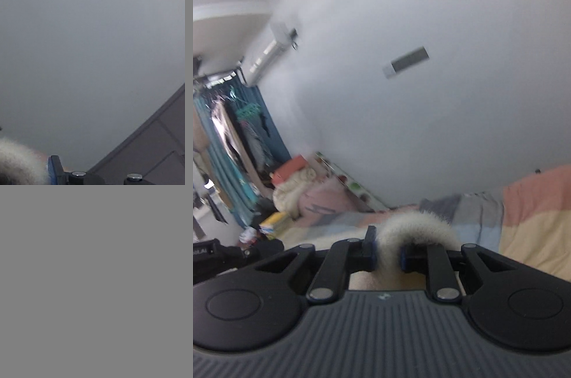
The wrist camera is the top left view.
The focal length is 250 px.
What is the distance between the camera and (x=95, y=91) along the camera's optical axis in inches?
67.70

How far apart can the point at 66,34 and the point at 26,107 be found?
0.543m

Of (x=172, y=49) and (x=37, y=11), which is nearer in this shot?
(x=37, y=11)

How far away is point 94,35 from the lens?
5.195 feet

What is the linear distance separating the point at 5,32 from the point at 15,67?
223 mm

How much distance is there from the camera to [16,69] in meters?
1.520

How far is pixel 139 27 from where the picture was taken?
5.417 feet

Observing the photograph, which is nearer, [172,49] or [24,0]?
[24,0]

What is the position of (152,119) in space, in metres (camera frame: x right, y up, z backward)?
(0.456, -0.199, -1.883)

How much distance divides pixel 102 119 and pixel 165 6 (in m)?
0.913

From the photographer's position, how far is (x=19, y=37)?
145.5cm

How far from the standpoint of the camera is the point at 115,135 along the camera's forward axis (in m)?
1.911

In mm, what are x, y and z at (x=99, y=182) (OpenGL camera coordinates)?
(4, -36, -100)

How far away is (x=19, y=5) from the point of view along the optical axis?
138.5 cm

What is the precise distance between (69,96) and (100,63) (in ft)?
0.972

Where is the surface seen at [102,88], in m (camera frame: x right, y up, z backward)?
(0.069, 0.025, -1.729)

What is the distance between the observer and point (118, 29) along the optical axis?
1614 millimetres

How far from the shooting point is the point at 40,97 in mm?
1636

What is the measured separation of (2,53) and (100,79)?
652 mm

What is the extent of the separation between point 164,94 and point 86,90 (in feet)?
2.038
